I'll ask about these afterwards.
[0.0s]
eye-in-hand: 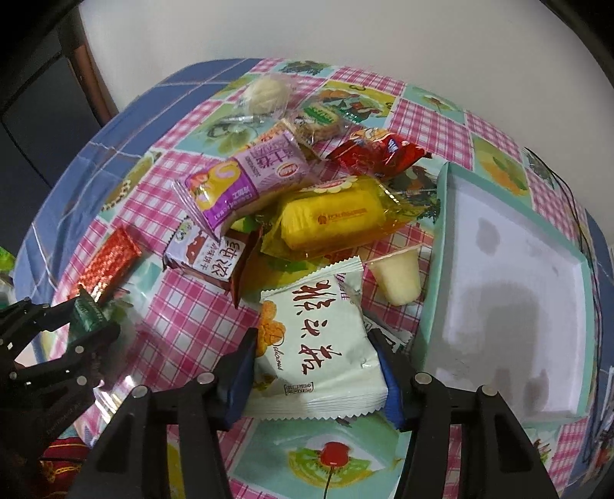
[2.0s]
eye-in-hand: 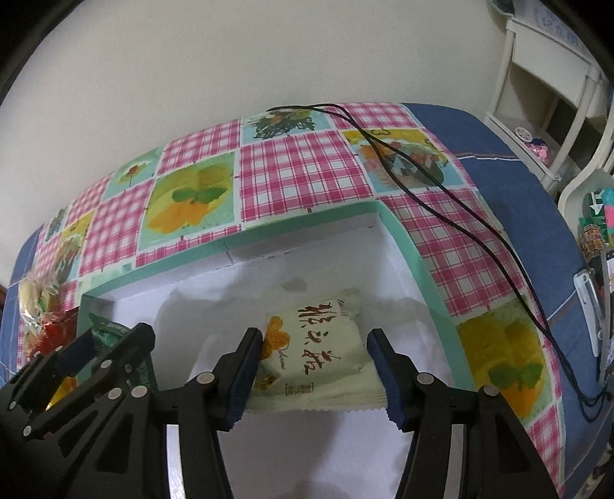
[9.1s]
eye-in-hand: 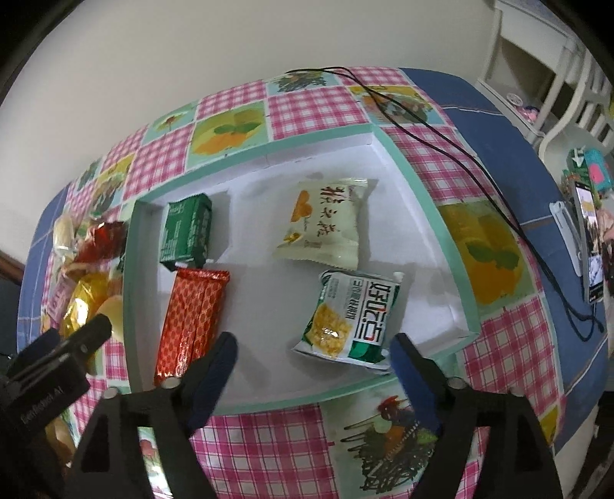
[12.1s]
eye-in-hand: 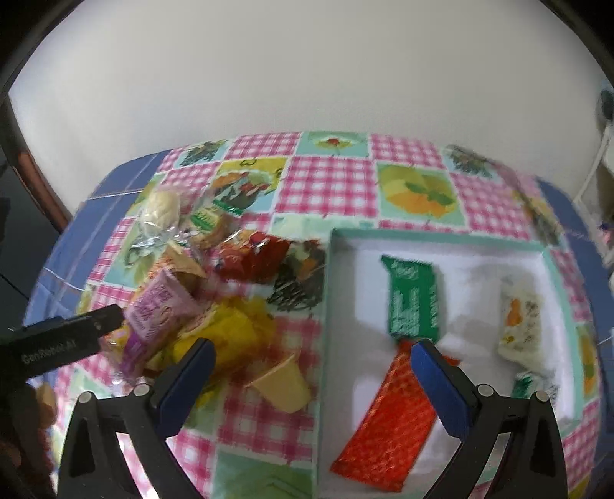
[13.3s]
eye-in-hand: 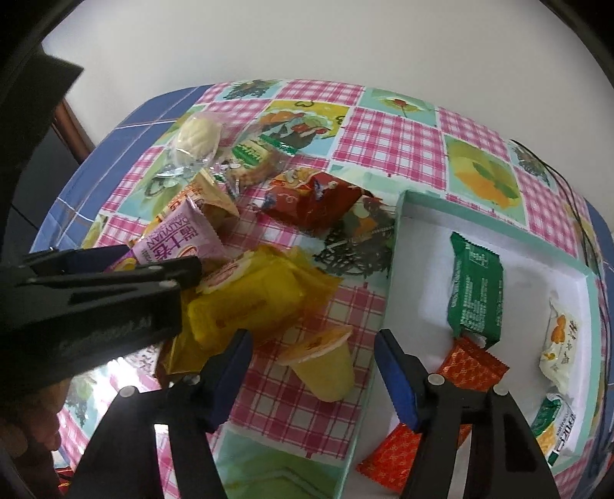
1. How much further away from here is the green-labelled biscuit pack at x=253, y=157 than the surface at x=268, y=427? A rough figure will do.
about 7 cm
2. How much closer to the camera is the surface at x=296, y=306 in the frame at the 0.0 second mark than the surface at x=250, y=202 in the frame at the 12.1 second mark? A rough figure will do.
17 cm
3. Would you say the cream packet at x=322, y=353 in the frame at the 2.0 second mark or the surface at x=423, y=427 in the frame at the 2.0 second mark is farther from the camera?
the cream packet at x=322, y=353 in the frame at the 2.0 second mark
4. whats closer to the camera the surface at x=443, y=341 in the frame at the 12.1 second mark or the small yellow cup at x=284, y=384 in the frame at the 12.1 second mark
the small yellow cup at x=284, y=384 in the frame at the 12.1 second mark
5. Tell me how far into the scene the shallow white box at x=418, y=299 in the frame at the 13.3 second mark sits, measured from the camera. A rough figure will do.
about 16 cm
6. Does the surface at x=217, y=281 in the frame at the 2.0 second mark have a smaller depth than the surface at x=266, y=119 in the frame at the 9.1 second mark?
yep
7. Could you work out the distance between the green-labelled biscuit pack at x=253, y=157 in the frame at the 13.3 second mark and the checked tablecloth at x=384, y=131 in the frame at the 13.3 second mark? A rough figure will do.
about 16 cm
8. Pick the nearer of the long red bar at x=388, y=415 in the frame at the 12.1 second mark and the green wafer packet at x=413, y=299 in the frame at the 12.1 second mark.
the long red bar
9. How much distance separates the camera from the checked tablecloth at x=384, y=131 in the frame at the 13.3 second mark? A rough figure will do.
about 24 cm
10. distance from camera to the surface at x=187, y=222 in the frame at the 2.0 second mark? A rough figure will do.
about 20 cm
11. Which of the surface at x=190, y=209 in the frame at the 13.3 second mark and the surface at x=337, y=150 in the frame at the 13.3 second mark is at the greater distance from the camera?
the surface at x=337, y=150 in the frame at the 13.3 second mark
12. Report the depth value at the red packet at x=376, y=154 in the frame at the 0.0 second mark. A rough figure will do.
about 17 cm
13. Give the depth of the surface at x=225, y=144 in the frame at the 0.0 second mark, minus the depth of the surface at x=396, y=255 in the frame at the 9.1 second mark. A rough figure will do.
5 cm
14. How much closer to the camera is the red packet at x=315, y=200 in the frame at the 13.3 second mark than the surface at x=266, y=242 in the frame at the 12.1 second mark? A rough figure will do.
4 cm
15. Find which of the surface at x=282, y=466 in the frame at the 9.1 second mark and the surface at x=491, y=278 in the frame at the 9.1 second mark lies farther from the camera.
the surface at x=491, y=278 in the frame at the 9.1 second mark
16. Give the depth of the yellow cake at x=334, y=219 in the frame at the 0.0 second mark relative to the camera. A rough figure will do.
about 15 cm
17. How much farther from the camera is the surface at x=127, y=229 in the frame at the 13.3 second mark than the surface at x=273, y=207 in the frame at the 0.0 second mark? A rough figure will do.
4 cm
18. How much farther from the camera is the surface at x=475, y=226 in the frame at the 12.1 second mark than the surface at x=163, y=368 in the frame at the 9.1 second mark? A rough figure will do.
8 cm
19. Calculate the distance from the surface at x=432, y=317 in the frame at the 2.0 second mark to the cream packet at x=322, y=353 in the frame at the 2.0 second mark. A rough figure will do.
about 8 cm
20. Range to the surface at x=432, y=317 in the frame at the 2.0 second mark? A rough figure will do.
about 14 cm
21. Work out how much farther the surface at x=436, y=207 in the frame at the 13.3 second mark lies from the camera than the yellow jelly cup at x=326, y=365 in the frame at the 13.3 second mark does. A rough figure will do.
about 6 cm
